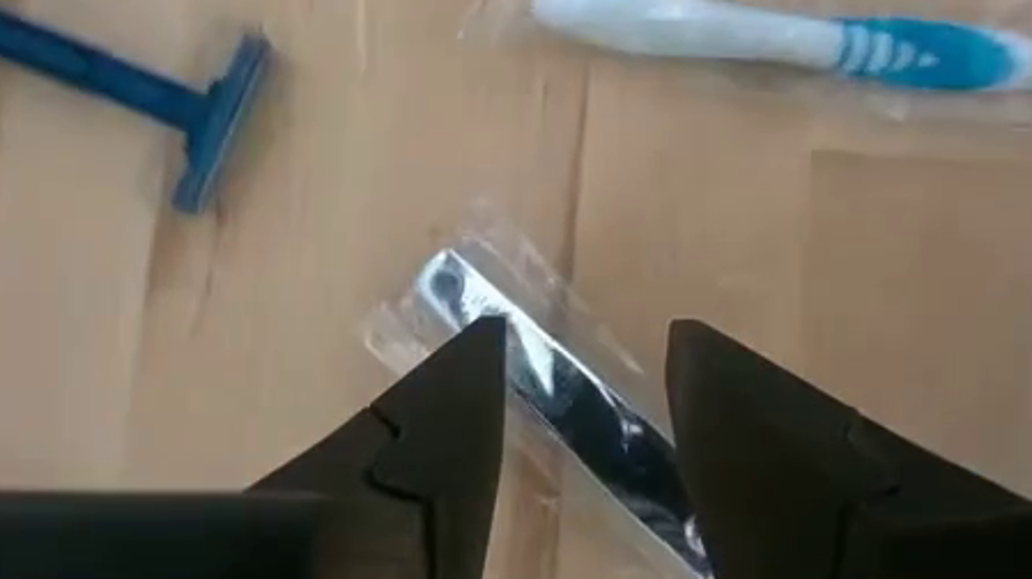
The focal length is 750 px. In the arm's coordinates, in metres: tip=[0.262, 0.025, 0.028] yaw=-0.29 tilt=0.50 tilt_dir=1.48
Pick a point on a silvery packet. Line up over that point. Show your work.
Silvery packet: pixel (548, 387)
Going straight down, the gripper lands at: (604, 338)
Offset right in the picture ≈ -0.011 m
Offset up in the picture ≈ -0.009 m
Picture right, in the arm's axes = (cos(yaw), sin(yaw)) = (cos(-0.29), sin(-0.29)) = (0.958, -0.286)
Picture up, in the arm's axes = (-sin(yaw), cos(yaw)) = (0.286, 0.958)
Move = offset right * picture right + offset up * picture up = -0.011 * (0.958, -0.286) + (-0.009) * (0.286, 0.958) = (-0.013, -0.005) m
New position = tip + move = (0.262, 0.025) + (-0.013, -0.005) = (0.249, 0.020) m
Length of the move = sqrt((-0.013)^2 + (-0.005)^2) = 0.014 m
Lined up to begin with (within 0.02 m)? 0.014 < 0.02, so yes
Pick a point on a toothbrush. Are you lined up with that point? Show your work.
Toothbrush: pixel (879, 42)
Going straight down, the gripper lands at: (604, 338)
Offset right in the picture ≈ 0.055 m
Offset up in the picture ≈ 0.059 m
Picture right, in the arm's axes = (cos(yaw), sin(yaw)) = (cos(-0.29), sin(-0.29)) = (0.958, -0.286)
Picture up, in the arm's axes = (-sin(yaw), cos(yaw)) = (0.286, 0.958)
Move = offset right * picture right + offset up * picture up = 0.055 * (0.958, -0.286) + 0.059 * (0.286, 0.958) = (0.070, 0.041) m
New position = tip + move = (0.262, 0.025) + (0.070, 0.041) = (0.332, 0.066) m
Length of the move = sqrt(0.070^2 + 0.041^2) = 0.081 m
Lined up (within 0.02 m)? 0.081 >= 0.02, so no
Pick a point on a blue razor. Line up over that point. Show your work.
Blue razor: pixel (56, 53)
Going straight down, the gripper lands at: (604, 338)
Offset right in the picture ≈ -0.113 m
Offset up in the picture ≈ 0.058 m
Picture right, in the arm's axes = (cos(yaw), sin(yaw)) = (cos(-0.29), sin(-0.29)) = (0.958, -0.286)
Picture up, in the arm's axes = (-sin(yaw), cos(yaw)) = (0.286, 0.958)
Move = offset right * picture right + offset up * picture up = -0.113 * (0.958, -0.286) + 0.058 * (0.286, 0.958) = (-0.092, 0.088) m
New position = tip + move = (0.262, 0.025) + (-0.092, 0.088) = (0.170, 0.113) m
Length of the move = sqrt((-0.092)^2 + 0.088^2) = 0.127 m
Lined up to begin with (within 0.02 m)? 0.127 >= 0.02, so no
